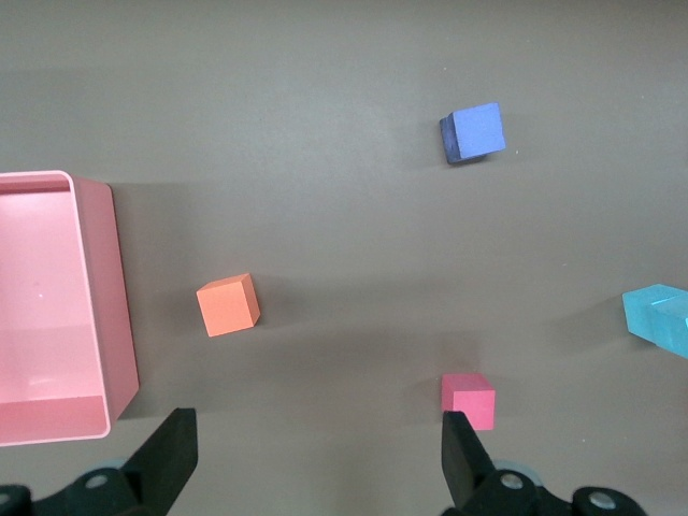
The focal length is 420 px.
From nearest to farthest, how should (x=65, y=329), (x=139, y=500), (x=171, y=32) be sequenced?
1. (x=139, y=500)
2. (x=171, y=32)
3. (x=65, y=329)

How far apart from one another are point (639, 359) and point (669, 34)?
0.465 meters

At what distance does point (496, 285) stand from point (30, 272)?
655mm

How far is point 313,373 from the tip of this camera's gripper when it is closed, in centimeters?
46.3

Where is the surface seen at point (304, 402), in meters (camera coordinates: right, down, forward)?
(-0.064, 0.209, 0.620)

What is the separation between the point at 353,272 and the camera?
594mm

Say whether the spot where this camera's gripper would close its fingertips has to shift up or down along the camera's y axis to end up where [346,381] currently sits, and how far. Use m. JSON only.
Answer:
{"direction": "down", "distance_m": 0.113}

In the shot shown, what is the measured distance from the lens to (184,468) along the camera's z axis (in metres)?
0.138

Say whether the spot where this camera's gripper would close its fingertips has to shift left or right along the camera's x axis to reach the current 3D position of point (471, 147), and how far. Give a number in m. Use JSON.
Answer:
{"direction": "right", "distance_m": 0.165}

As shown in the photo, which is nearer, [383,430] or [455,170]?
[455,170]

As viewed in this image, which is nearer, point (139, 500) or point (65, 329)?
point (139, 500)

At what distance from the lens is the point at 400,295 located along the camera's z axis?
60.2 cm

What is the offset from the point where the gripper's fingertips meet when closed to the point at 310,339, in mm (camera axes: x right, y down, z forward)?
(-44, 49, 442)

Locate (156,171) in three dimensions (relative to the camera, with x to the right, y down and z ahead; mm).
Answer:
(-258, -123, 561)

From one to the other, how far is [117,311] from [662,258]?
0.777 meters

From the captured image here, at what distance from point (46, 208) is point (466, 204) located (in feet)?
1.882

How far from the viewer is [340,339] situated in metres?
0.608

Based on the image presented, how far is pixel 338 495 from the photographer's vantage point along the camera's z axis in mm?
645

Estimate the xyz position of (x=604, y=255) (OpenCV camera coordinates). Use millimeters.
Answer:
(378, -11, 608)

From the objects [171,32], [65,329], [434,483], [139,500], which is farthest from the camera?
[434,483]

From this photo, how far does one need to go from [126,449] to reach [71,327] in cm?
20.1

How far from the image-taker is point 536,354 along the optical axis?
0.626 metres

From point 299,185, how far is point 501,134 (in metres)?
0.269

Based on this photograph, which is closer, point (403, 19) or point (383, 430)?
point (403, 19)

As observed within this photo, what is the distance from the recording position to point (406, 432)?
63.5 centimetres

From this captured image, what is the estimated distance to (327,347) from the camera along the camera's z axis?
609 mm

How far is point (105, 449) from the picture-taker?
0.617 metres
